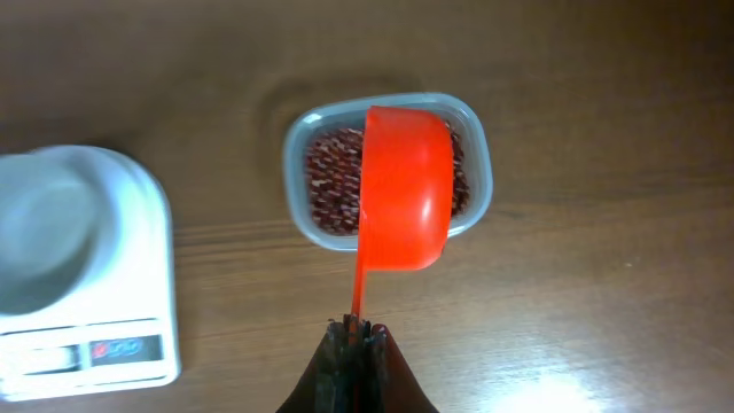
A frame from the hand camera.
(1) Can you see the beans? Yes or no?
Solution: yes
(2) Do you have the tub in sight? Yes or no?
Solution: yes
